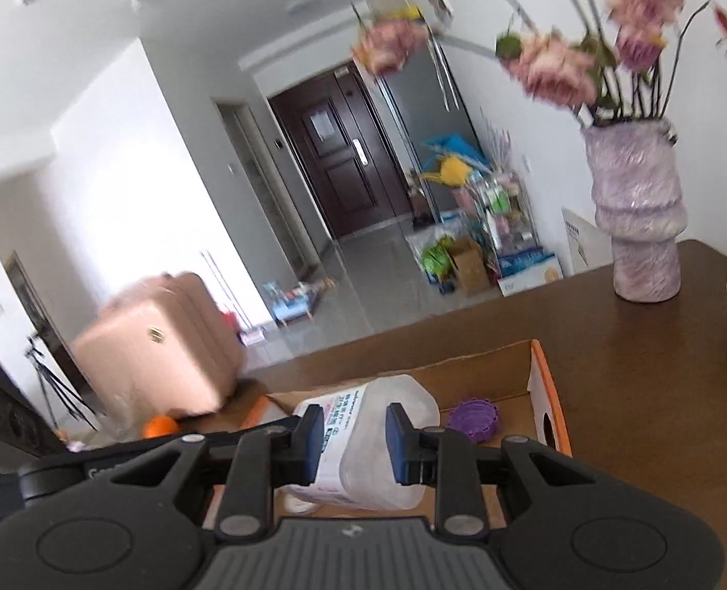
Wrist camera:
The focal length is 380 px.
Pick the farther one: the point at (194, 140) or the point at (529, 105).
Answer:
the point at (194, 140)
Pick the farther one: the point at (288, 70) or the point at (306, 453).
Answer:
the point at (288, 70)
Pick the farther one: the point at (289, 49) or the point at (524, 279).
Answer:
the point at (289, 49)
